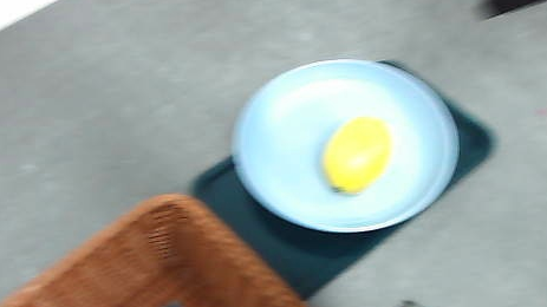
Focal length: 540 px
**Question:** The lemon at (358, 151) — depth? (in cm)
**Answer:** 46.1

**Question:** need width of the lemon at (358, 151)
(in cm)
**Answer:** 7.0

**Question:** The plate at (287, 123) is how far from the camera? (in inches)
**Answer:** 21.4

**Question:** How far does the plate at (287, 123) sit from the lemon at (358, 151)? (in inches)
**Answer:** 4.3

